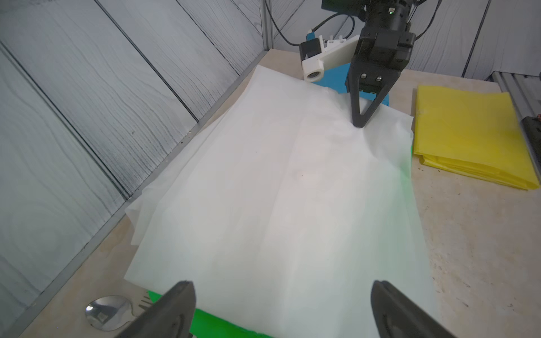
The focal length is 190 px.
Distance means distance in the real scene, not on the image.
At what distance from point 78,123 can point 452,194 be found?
0.619 meters

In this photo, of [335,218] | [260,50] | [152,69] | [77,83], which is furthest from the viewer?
[260,50]

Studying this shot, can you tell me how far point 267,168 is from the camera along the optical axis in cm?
21.9

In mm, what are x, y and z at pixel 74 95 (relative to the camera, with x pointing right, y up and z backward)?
(-292, 113, -272)

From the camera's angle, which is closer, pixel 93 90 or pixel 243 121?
pixel 243 121

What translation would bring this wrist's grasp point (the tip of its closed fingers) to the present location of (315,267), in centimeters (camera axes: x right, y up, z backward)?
(3.5, -2.6, -8.2)

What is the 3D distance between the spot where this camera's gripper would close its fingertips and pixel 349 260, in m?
0.117

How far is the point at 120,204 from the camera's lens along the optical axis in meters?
0.356

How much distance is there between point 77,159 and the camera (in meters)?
0.285

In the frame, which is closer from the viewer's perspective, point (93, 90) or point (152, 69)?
point (93, 90)

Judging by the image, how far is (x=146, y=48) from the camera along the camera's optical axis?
13.53 inches

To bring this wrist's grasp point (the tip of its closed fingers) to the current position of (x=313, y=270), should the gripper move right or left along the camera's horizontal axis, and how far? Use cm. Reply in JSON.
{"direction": "right", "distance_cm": 3.3}

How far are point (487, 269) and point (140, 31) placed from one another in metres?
0.655

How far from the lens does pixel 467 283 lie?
0.261 meters

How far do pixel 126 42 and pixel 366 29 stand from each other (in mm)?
374

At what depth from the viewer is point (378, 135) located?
0.261 metres

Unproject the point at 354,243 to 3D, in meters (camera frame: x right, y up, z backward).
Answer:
(0.079, -0.061, -0.194)

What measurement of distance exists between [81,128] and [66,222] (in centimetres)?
13.6

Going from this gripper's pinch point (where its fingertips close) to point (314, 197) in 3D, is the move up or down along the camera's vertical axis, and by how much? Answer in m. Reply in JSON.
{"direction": "up", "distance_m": 0.032}

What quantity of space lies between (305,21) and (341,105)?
0.501 meters

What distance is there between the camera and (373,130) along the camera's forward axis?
0.865 ft

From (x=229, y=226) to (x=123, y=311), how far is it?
0.205 meters

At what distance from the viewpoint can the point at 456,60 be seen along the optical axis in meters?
0.561

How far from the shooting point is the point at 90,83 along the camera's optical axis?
0.937 ft

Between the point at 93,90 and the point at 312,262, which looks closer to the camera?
the point at 312,262

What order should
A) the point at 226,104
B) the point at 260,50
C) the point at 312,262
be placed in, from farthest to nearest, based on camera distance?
the point at 260,50
the point at 226,104
the point at 312,262

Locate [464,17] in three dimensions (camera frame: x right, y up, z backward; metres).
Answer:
(0.498, 0.405, -0.504)
